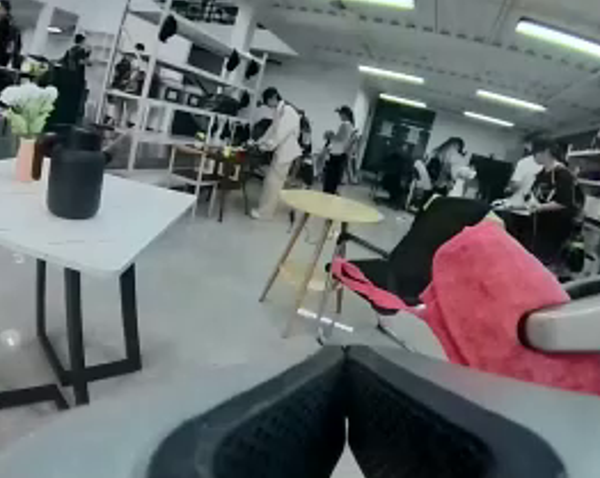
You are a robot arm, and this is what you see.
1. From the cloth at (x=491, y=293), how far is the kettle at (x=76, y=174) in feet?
2.9
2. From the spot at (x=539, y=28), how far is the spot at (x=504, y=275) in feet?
11.1
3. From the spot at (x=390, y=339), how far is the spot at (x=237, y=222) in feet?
6.8
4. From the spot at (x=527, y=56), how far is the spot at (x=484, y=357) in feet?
16.8
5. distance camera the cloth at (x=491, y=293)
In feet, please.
0.6
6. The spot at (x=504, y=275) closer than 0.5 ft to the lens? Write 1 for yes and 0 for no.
0
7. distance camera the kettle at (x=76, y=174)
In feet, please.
2.5
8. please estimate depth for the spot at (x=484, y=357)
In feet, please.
0.6
